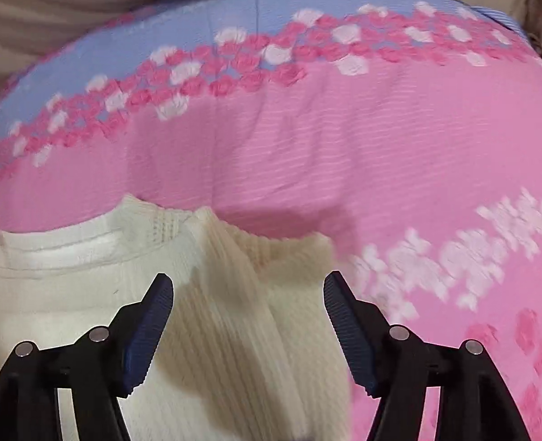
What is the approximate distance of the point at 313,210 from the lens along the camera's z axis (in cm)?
19.8

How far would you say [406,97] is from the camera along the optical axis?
0.743ft

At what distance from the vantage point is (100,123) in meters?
0.26

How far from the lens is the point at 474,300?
0.16 meters

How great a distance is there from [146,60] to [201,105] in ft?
0.47

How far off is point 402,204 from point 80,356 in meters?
0.21

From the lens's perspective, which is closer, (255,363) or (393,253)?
(255,363)

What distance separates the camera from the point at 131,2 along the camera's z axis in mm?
366

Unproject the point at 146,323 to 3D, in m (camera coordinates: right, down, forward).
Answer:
(-0.041, 0.035, 0.082)

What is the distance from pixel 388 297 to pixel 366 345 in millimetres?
106

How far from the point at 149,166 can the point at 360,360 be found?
0.730 ft

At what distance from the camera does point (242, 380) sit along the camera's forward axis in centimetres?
11.3

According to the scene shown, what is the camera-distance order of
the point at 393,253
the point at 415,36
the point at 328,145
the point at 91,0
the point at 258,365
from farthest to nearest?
1. the point at 91,0
2. the point at 415,36
3. the point at 328,145
4. the point at 393,253
5. the point at 258,365

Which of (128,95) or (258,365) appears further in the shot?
(128,95)

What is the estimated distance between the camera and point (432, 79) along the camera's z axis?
23.3 centimetres

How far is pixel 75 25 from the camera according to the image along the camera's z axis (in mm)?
364

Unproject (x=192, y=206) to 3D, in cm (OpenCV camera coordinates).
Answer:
(-6.0, -1.0, 20.9)
